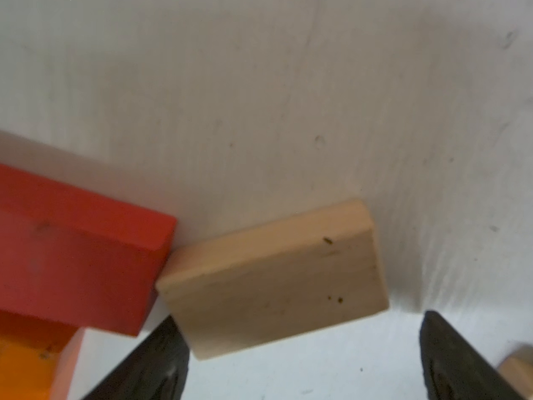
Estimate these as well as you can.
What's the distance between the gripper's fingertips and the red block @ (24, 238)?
about 0.080 meters
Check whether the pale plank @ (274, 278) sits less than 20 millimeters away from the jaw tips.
no
